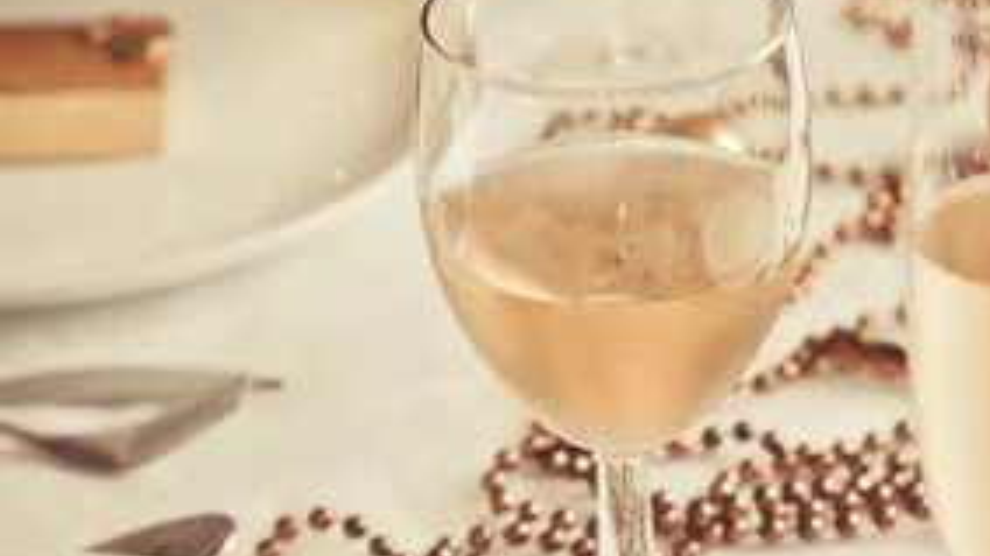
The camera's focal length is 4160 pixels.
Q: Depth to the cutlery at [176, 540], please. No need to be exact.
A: 34 inches
